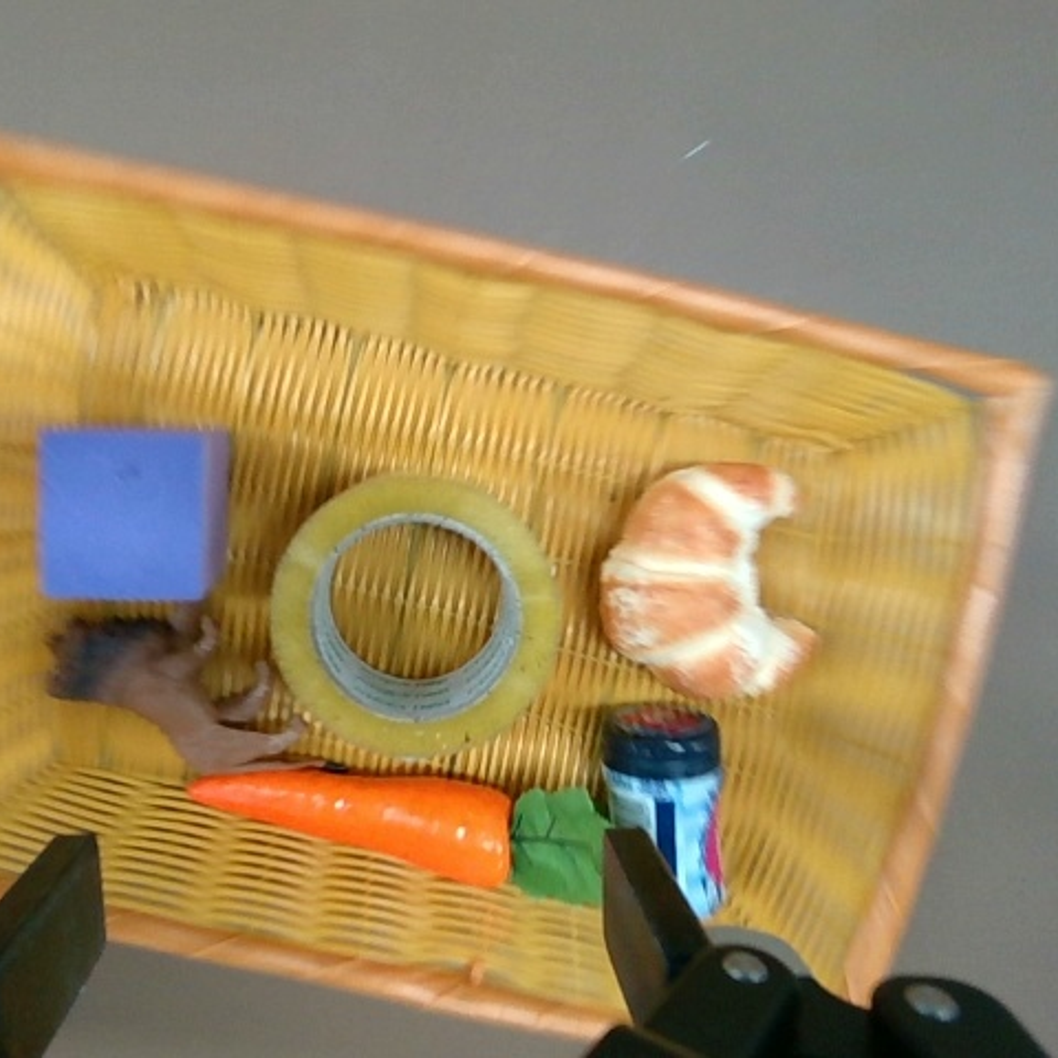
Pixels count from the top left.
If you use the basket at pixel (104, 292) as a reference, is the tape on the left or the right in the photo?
Right.
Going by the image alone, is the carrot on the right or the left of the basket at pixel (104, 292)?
Right.
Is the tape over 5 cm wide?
Yes.
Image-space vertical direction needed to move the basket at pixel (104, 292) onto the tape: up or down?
Down.
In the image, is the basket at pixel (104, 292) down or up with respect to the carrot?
Up.
